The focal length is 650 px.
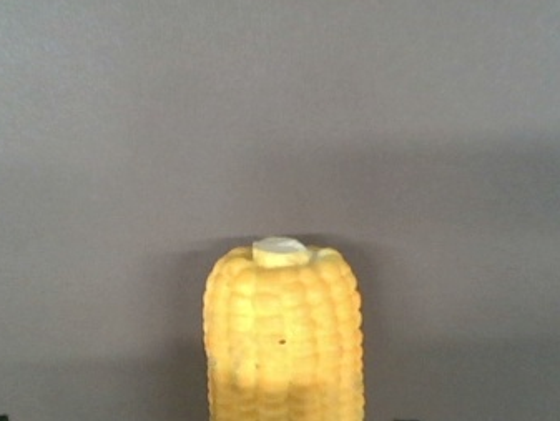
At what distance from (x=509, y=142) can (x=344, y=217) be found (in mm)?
59

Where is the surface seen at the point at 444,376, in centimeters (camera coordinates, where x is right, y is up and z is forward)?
(5.7, -5.8, 22.8)

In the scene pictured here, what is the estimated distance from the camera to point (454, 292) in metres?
0.223

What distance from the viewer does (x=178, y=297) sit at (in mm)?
224

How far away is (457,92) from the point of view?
0.211 m

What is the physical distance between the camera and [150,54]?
210 millimetres

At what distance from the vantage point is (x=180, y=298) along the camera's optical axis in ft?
0.734

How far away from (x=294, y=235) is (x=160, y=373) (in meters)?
0.069

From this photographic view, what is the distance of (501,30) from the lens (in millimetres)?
208

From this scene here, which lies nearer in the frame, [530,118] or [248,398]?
[248,398]

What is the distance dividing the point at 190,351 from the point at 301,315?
0.218 ft

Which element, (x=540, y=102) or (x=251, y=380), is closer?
(x=251, y=380)

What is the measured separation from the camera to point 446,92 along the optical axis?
211 millimetres

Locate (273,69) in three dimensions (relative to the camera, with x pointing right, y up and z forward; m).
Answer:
(-0.002, 0.046, 0.210)

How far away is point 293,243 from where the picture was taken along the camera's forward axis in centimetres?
19.4

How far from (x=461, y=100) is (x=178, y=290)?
114mm

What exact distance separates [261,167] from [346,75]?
0.041 m

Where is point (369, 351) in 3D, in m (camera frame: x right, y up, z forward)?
(0.031, -0.049, 0.226)

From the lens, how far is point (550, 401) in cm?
22.9

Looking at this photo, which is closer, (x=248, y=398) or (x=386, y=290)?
(x=248, y=398)

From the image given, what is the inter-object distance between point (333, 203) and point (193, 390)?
83mm
